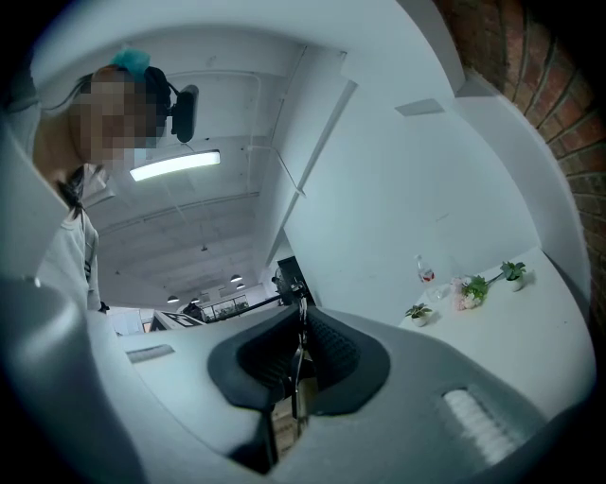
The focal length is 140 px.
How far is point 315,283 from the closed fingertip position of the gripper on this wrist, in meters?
2.062

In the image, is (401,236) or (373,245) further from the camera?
(373,245)

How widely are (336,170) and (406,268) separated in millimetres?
942

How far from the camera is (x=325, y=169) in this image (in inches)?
50.41

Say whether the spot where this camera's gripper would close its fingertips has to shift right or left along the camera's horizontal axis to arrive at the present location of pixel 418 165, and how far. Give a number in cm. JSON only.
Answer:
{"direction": "right", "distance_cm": 62.6}

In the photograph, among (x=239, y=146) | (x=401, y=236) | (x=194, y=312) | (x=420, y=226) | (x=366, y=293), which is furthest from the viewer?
(x=239, y=146)

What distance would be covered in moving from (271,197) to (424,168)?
94.13 inches

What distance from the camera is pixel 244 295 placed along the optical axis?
4.775m

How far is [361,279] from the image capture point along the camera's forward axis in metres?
1.218

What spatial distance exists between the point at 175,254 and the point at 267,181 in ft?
12.242

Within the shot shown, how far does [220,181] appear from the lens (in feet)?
8.447

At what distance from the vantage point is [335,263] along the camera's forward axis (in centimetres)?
151.0

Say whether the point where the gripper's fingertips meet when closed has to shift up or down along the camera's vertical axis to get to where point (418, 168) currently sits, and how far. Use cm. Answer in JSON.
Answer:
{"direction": "up", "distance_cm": 42.4}

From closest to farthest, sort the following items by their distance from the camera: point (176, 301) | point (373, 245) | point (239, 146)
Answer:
point (373, 245), point (239, 146), point (176, 301)

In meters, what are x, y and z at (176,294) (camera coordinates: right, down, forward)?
(-5.290, 2.397, 4.612)

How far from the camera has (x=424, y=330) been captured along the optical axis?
353 millimetres

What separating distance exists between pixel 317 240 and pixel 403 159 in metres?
1.225

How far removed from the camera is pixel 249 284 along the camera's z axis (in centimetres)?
518.3

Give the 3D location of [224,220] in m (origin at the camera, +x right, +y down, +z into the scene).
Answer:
(-2.096, -0.440, 3.549)

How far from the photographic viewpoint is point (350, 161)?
3.283ft

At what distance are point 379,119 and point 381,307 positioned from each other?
1.404 meters

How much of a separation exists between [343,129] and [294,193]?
0.980 metres

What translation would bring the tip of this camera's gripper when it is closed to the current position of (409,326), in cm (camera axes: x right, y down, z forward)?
(41.5, 29.2, 32.0)

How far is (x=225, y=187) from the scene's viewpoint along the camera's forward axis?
2.786 metres

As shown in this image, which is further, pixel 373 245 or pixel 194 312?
pixel 194 312

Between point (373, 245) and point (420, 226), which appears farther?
point (373, 245)

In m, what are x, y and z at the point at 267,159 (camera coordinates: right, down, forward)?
(-0.635, -1.379, 2.322)
